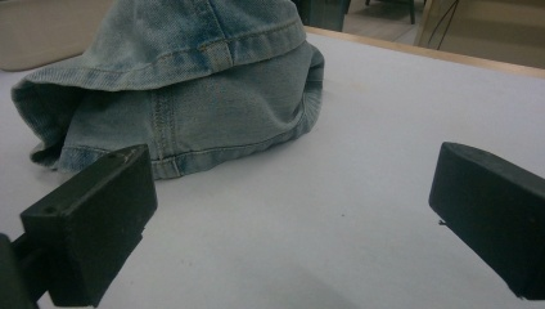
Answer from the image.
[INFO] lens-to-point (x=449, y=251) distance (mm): 147
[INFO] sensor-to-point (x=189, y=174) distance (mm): 198
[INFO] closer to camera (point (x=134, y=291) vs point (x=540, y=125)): point (x=134, y=291)
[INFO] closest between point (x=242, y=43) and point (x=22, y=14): point (x=242, y=43)
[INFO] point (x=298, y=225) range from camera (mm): 162
